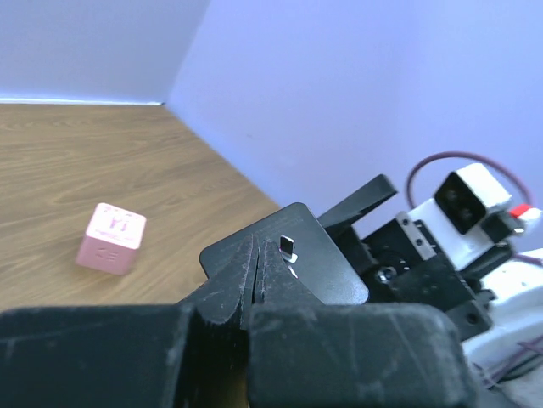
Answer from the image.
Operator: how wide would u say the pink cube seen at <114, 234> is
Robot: 2.3 in
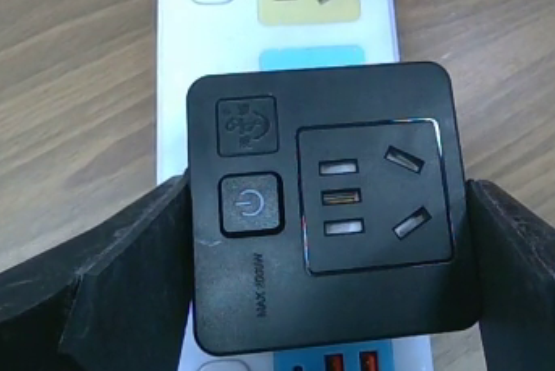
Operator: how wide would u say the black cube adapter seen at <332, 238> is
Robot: 2.2 in
